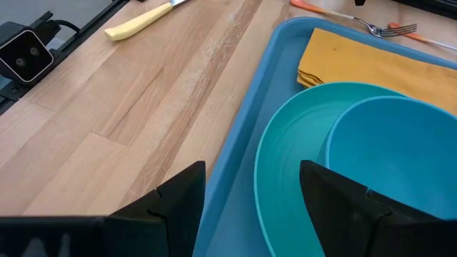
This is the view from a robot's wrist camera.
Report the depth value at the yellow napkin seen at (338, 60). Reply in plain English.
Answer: The camera is separated from the yellow napkin by 321mm.
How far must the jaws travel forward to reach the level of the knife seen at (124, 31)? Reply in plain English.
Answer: For the fingertips to be even with the knife seen at (124, 31), the arm must advance 232mm.
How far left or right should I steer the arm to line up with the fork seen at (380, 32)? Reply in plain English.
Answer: The left/right displacement of the fork seen at (380, 32) relative to the tool tip is 237mm to the right.
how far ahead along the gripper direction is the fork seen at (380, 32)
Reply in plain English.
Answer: Looking down the gripper's axis, the fingertips are behind the fork seen at (380, 32) by 314mm.
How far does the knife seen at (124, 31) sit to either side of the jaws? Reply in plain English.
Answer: The left/right gap between the gripper fingers and the knife seen at (124, 31) measures 148mm to the left.
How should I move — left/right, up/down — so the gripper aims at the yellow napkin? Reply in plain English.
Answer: The end effector points straight at the yellow napkin after shifting 142mm to the right and 34mm up.
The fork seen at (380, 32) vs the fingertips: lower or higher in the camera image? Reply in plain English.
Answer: The fork seen at (380, 32) is higher in the camera image.
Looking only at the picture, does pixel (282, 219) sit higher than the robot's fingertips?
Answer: No.
